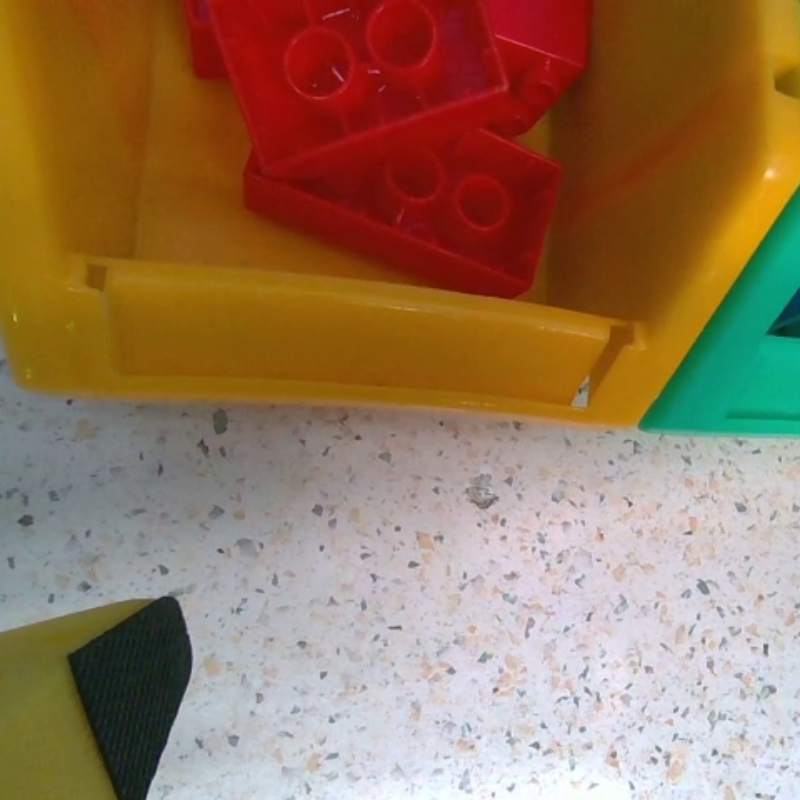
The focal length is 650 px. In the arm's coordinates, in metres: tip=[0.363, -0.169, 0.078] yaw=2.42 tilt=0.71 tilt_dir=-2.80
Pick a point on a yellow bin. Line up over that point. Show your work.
Yellow bin: at (135, 284)
Where the gripper would land: (392, 576)
Gap right in the picture ≈ -0.052 m
Gap up in the picture ≈ 0.050 m
Picture right, in the arm's axes = (cos(yaw), sin(yaw)) = (cos(2.42), sin(2.42)) = (-0.751, 0.661)
Picture up, in the arm's axes = (-sin(yaw), cos(yaw)) = (-0.661, -0.751)
Move = gap right * picture right + gap up * picture up = -0.052 * (-0.751, 0.661) + 0.050 * (-0.661, -0.751) = (0.006, -0.072) m
Goal = tip + move = (0.363, -0.169) + (0.006, -0.072) = (0.369, -0.241) m
Distance to move = sqrt(0.006^2 + (-0.072)^2) = 0.072 m
Lined up before moving (within 0.02 m)? 0.072 >= 0.02, so no
